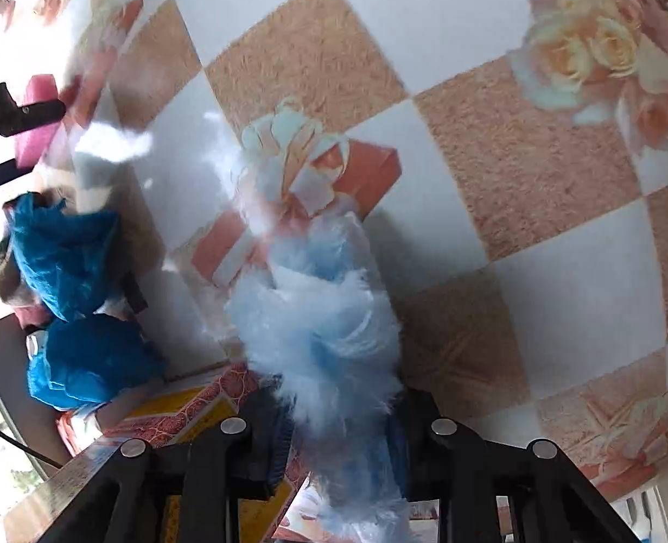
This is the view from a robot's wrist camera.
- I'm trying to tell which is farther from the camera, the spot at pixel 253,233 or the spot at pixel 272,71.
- The spot at pixel 253,233.
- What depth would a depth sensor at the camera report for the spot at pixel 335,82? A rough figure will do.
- 109 millimetres.
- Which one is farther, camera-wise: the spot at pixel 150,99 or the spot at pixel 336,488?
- The spot at pixel 150,99.
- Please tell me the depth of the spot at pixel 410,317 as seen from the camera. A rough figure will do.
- 126 millimetres.
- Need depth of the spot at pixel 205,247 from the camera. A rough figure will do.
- 152 millimetres.
